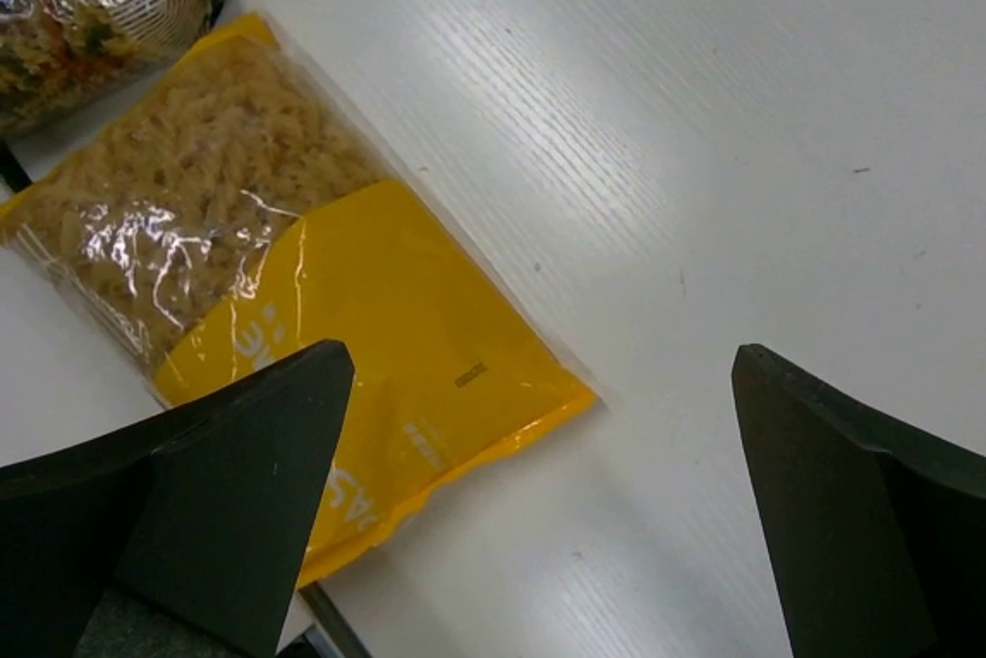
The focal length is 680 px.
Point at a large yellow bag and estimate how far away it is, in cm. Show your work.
Pixel: (231, 229)
Edges: (122, 117), (441, 483)
Apparent size = sqrt((441 - 122)^2 + (483 - 117)^2) = 486 px
True size: about 23.7 cm
Depth = focal length * true size / apparent size = 680 * 23.7 / 486 = 33.2 cm
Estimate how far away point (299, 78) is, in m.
0.35
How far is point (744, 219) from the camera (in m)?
0.32
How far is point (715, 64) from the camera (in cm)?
32.7
